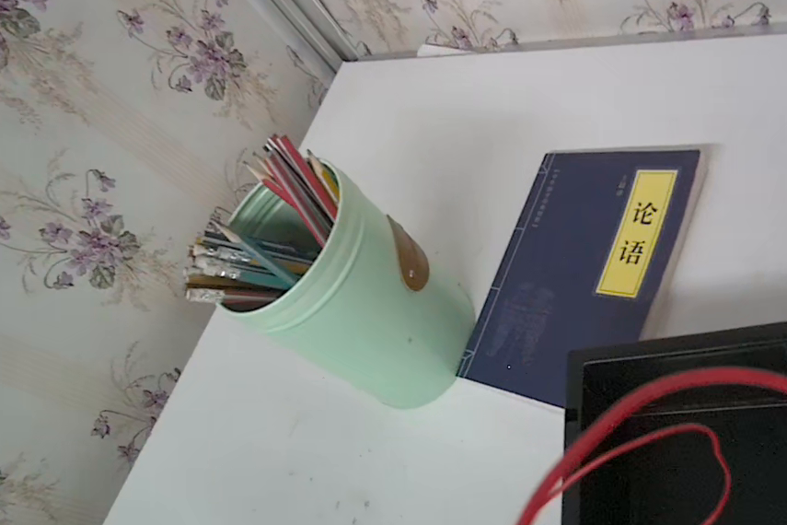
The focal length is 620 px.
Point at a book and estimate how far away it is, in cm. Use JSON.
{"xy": [605, 212], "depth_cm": 44.2}
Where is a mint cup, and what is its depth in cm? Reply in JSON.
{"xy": [372, 316], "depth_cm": 38.3}
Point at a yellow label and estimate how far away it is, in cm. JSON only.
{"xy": [653, 181], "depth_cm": 42.9}
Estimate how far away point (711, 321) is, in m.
0.382
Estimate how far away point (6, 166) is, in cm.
53.5
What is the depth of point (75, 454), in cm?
61.5
